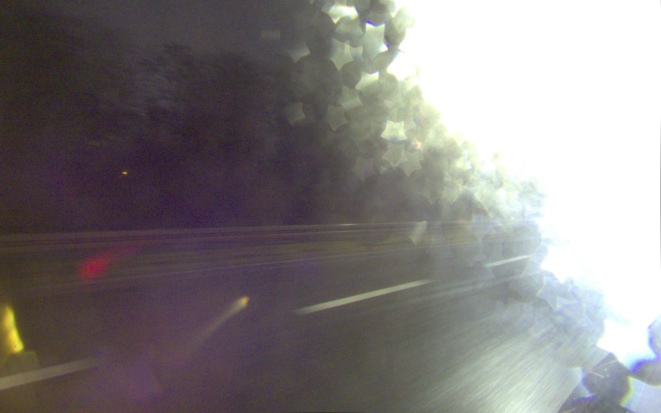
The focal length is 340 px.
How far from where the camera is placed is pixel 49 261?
7.35m

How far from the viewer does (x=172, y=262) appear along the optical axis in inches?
295

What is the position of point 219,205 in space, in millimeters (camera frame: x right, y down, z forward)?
(-4865, 135, 15541)

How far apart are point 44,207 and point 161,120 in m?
5.98

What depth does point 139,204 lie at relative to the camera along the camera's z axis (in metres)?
15.2

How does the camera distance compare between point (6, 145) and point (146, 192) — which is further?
point (146, 192)

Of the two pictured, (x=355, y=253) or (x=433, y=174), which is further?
(x=433, y=174)

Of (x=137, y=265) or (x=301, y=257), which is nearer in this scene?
(x=137, y=265)

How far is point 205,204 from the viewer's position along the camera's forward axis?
15.8 metres

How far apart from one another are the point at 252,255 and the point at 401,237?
276 inches

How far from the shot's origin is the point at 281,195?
1794 centimetres

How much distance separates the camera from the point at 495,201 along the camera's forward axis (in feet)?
104

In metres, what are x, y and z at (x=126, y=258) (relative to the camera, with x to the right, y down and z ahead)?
(-4.61, 1.25, 7.90)

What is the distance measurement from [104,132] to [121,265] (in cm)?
1760

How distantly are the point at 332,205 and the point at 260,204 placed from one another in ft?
18.7

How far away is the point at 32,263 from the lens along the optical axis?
7101 millimetres

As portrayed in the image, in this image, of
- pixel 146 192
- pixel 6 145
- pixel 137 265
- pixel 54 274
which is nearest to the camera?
pixel 54 274

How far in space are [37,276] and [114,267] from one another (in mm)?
1228

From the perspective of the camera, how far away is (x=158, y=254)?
8.55m

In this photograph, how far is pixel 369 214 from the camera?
2413 cm

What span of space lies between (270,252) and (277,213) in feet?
32.3

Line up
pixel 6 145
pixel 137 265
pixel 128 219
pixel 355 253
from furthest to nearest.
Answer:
1. pixel 128 219
2. pixel 6 145
3. pixel 355 253
4. pixel 137 265

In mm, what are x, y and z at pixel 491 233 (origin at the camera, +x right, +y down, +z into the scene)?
(7800, 1427, 16123)
